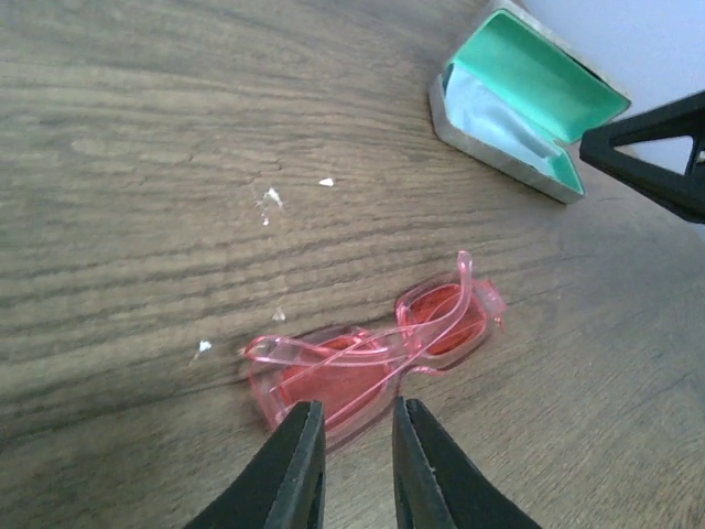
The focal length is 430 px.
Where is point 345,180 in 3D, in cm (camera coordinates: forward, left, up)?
(24.6, 0.7, 5.0)

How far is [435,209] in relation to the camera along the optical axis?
0.278 meters

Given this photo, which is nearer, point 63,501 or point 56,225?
point 63,501

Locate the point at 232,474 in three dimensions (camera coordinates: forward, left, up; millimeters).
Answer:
(141, 41, -68)

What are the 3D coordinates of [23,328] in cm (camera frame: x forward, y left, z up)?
(13.1, 10.2, -1.9)

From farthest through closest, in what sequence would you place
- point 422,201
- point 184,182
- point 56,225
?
point 422,201, point 184,182, point 56,225

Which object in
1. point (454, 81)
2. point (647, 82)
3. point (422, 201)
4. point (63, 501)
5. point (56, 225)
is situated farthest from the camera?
point (647, 82)

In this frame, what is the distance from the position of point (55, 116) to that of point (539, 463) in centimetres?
26.9

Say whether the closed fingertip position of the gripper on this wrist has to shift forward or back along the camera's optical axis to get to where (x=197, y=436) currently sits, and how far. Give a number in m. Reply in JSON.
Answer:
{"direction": "forward", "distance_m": 0.046}

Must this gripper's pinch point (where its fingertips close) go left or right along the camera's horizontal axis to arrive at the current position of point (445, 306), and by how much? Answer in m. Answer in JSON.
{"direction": "right", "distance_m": 0.046}

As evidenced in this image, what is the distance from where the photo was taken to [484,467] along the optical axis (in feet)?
0.642

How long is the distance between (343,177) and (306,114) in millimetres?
48

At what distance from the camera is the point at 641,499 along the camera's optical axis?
0.242m

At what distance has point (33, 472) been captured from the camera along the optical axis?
0.380ft

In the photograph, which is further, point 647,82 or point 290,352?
point 647,82

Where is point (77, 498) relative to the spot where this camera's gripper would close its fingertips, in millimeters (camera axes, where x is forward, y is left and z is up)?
(23, 78, -29)

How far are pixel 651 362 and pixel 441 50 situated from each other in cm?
33.5

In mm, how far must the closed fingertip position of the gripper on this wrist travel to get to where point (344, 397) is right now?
84

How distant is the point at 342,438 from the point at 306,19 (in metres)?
0.292

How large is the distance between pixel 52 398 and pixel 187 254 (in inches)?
2.67

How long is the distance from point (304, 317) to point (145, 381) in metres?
0.067

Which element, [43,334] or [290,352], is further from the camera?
[290,352]

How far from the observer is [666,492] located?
0.844 ft

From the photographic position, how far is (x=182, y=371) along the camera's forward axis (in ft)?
0.488

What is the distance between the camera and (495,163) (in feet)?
1.133

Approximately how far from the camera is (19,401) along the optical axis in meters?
0.122

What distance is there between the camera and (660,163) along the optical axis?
2.247 ft
